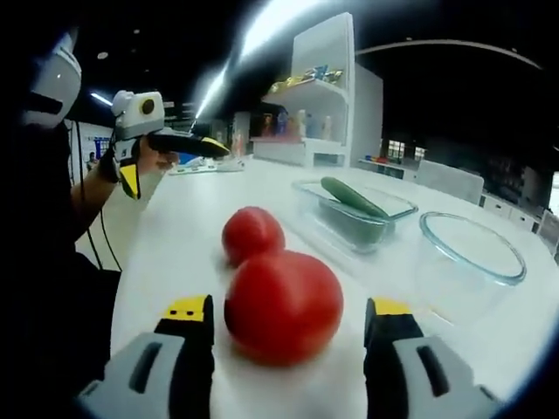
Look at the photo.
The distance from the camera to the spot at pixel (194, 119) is 532.8 centimetres.
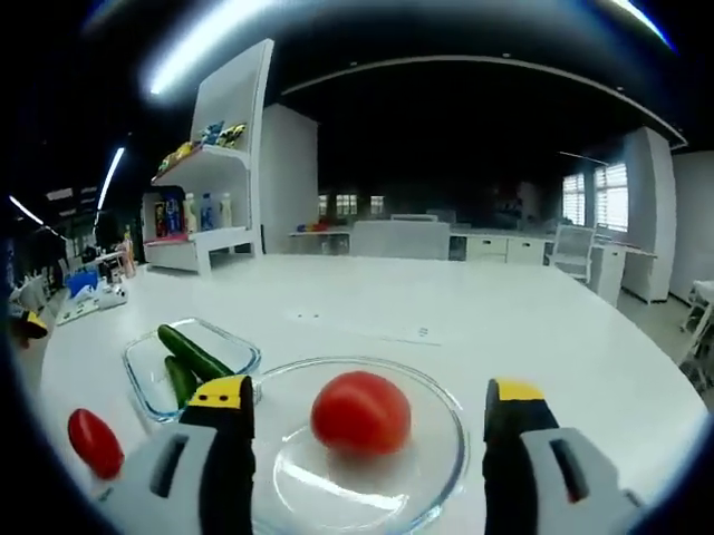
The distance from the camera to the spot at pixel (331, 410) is 13.3 centimetres.
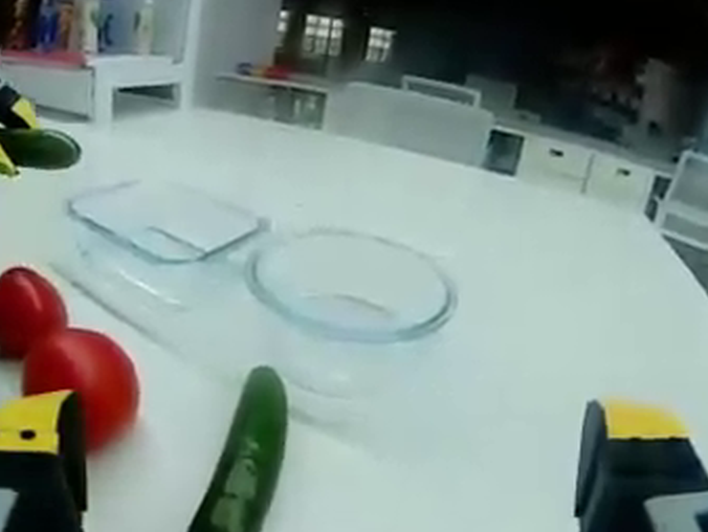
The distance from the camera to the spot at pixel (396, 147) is 122.3 centimetres.
